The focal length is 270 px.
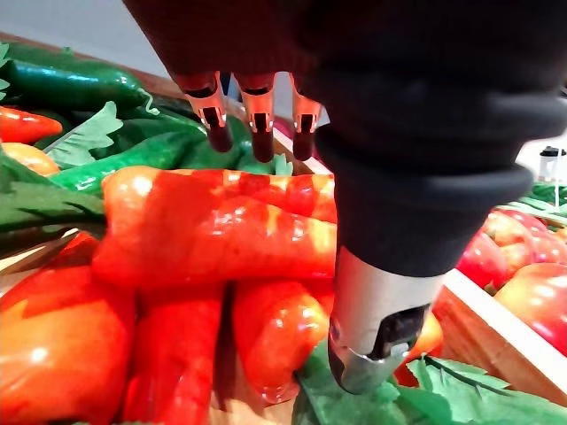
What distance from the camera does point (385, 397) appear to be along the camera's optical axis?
3.43 inches

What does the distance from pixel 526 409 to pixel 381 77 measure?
11.1 cm

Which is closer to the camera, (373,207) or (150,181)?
(373,207)

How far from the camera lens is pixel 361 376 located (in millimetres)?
78

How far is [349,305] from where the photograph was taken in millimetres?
69

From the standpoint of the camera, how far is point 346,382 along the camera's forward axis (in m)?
0.08

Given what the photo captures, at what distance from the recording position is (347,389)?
84mm

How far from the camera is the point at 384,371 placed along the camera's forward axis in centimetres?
7.7

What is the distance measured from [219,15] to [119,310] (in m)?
0.09

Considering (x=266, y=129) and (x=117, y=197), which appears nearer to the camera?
(x=117, y=197)

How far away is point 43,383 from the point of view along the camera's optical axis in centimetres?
6.6

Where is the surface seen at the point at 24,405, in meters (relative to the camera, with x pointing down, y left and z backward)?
(0.045, 0.065, -0.063)

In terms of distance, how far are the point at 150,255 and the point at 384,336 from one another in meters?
0.08

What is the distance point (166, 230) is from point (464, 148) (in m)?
0.09

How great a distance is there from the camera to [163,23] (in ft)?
0.20

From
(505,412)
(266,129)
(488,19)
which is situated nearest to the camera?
(488,19)

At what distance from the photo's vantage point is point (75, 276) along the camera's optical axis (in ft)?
0.29

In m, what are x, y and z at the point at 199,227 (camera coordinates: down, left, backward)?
(0.003, 0.033, -0.096)

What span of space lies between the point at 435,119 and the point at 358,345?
0.06 m

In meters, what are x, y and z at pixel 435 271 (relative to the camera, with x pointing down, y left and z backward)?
(0.012, -0.034, -0.063)

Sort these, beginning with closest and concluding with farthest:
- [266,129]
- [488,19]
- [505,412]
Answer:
[488,19] < [505,412] < [266,129]

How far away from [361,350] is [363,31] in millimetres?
73

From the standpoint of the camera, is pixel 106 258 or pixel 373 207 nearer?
pixel 373 207
